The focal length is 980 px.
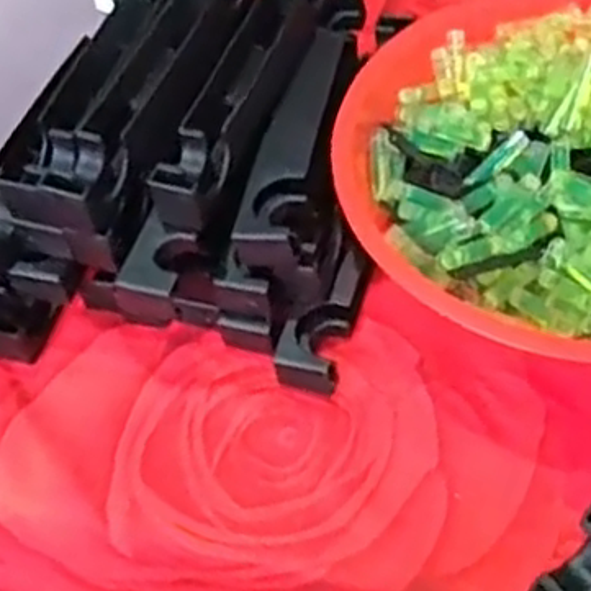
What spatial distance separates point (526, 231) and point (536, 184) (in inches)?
1.02

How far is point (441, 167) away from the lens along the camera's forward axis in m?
0.521

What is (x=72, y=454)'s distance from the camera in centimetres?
49.1

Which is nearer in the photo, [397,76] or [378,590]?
[378,590]

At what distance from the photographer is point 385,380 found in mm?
495

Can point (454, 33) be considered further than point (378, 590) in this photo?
Yes

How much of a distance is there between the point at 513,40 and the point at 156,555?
1.111 feet

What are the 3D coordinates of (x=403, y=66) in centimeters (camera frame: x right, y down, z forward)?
(6.0, -12.8, 54.3)

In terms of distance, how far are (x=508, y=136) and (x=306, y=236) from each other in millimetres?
126

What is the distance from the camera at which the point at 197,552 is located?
46.3 centimetres

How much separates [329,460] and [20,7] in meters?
0.412

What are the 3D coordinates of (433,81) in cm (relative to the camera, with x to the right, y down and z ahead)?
(7.8, -12.1, 54.9)

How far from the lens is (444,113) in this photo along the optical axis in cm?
52.9

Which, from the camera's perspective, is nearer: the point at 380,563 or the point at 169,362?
the point at 380,563

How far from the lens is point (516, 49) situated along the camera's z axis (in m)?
0.543

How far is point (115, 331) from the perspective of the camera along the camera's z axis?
530 millimetres

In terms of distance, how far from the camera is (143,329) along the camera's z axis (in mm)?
531

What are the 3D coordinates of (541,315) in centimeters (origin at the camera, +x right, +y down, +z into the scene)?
(12.3, 1.0, 48.7)

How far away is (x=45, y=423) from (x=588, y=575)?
0.288 metres

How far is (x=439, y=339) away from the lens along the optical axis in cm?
50.6

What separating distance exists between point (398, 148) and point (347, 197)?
6.0cm
